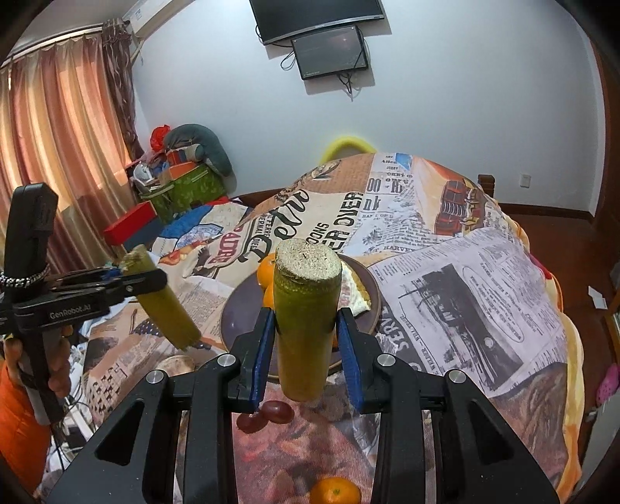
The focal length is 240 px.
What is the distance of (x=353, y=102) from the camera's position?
117.5 centimetres

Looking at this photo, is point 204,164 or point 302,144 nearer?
point 302,144

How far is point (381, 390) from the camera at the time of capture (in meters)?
0.067

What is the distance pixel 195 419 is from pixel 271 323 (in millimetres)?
62

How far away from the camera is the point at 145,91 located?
140.3cm

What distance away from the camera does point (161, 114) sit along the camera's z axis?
1529mm

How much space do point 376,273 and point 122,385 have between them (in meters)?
0.380

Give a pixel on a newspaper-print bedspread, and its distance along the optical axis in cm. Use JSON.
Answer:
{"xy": [464, 295], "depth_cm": 24.0}

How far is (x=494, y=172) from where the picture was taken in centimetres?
110.3

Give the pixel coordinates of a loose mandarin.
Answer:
(335, 491)

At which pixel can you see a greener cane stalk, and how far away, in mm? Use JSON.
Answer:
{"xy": [306, 309], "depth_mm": 101}

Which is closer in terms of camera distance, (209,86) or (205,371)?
(205,371)

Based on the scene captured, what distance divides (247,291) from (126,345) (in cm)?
22.7

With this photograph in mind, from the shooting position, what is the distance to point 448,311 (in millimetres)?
228

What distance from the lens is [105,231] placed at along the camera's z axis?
2.871ft

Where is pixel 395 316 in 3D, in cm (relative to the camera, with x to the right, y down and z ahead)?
(10.1, 6.5, 24.3)

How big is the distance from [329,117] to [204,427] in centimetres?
153.1

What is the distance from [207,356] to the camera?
25.0 centimetres

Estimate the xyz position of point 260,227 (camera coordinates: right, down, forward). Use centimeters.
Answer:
(-8.8, -6.2, 48.9)

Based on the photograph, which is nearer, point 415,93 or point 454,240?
point 454,240
